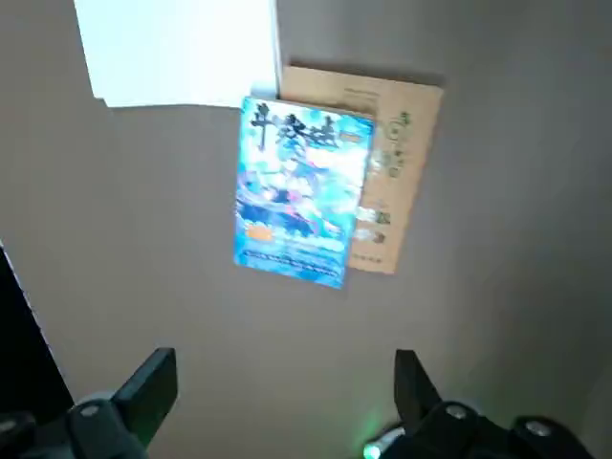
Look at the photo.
Which one is closer up, the surface at column 524, row 295 or the surface at column 520, row 165? Return JSON.

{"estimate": "surface at column 520, row 165"}

Which one is closer up, the surface at column 87, row 406 or the surface at column 323, row 85? Return JSON.

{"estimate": "surface at column 87, row 406"}

Which one is closer up, the surface at column 28, row 152 or the light-blue book @ column 301, row 191? Return JSON.

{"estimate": "light-blue book @ column 301, row 191"}

Report the point-to-point distance between the surface at column 520, row 165 and the light-blue book @ column 301, row 191. Measure in mm. No need to be exact. Return JSON.

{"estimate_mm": 249}

If I'm looking through this camera, how far away is the surface at column 426, row 258, in mm? No need to be exact. Return JSON.

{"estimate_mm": 481}

At what distance from the camera does the surface at column 578, row 265 appear, in mm? No need to be exact. Return JSON.

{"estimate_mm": 456}

